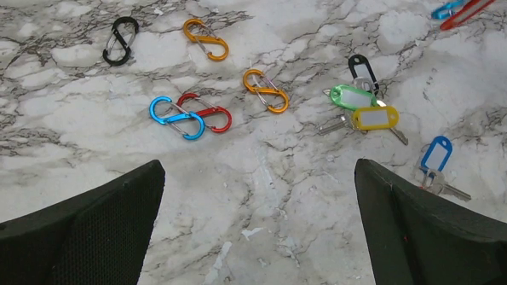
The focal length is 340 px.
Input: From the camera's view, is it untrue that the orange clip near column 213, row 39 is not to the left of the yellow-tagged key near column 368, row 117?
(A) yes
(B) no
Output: (A)
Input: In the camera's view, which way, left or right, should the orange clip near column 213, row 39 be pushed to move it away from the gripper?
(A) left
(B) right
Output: (A)
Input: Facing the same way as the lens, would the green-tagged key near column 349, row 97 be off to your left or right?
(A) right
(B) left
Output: (A)
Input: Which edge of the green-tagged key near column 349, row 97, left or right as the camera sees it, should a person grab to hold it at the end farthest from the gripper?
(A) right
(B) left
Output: (A)
